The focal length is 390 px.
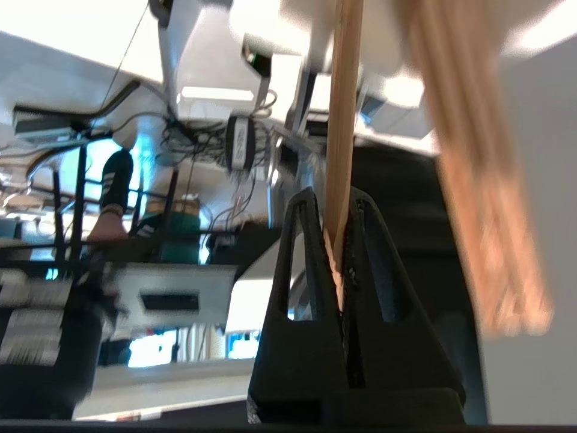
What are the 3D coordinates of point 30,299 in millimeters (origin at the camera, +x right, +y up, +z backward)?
(-205, -66, -311)

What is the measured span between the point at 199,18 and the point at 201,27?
0.021 m

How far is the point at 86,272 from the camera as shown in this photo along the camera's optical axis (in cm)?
31.9

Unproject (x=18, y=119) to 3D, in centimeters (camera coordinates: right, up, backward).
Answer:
(-81.9, 29.5, -119.2)

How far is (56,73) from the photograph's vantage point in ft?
3.338

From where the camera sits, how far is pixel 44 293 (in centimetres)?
31.5

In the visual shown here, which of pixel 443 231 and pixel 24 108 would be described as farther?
pixel 24 108

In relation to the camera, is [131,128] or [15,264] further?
[131,128]

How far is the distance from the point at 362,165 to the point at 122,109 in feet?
3.184

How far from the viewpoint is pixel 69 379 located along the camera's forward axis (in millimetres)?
299

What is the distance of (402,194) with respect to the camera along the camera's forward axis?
0.415 m

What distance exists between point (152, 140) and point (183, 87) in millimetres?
749

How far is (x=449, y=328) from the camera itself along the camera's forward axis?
0.347 meters

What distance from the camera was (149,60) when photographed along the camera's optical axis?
965 mm

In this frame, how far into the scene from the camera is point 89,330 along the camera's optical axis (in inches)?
12.84

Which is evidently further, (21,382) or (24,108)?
(24,108)

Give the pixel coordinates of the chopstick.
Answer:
(343,120)

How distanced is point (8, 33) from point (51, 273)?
2.786 ft
